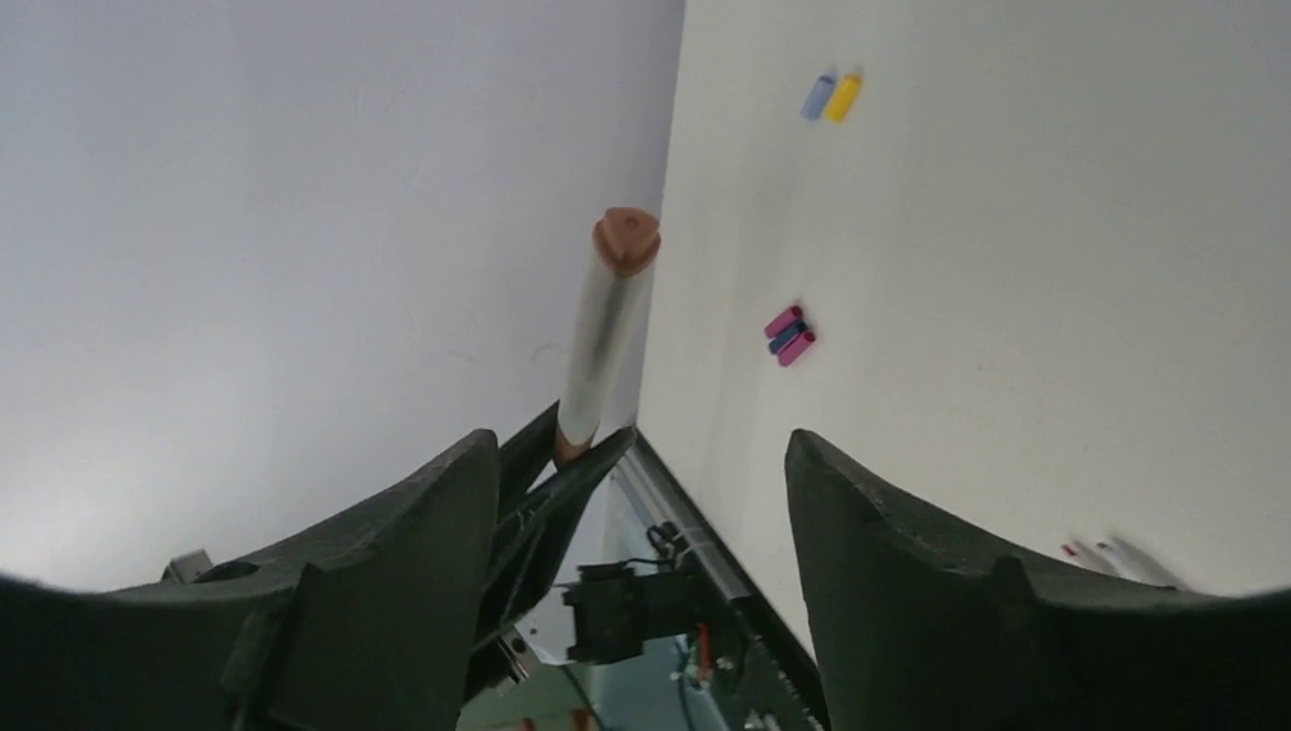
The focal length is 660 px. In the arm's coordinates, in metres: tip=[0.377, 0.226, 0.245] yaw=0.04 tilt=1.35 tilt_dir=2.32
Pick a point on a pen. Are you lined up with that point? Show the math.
Pen: pixel (602, 337)
Spot straight below the gripper: (1274, 402)
Gap right in the picture ≈ -0.009 m
Gap up in the picture ≈ 0.023 m
Picture right, in the arm's axes = (cos(yaw), sin(yaw)) = (cos(0.04), sin(0.04)) = (0.999, 0.040)
Picture up, in the arm's axes = (-sin(yaw), cos(yaw)) = (-0.040, 0.999)
Move = gap right · picture right + gap up · picture up = -0.009 · (0.999, 0.040) + 0.023 · (-0.040, 0.999) = (-0.010, 0.023) m
Goal = tip + move = (0.377, 0.226) + (-0.010, 0.023) = (0.367, 0.249) m
Length of the move = √((-0.010)² + 0.023²) = 0.025 m
Lined up (within 0.02 m)? 0.025 ≥ 0.02, so no
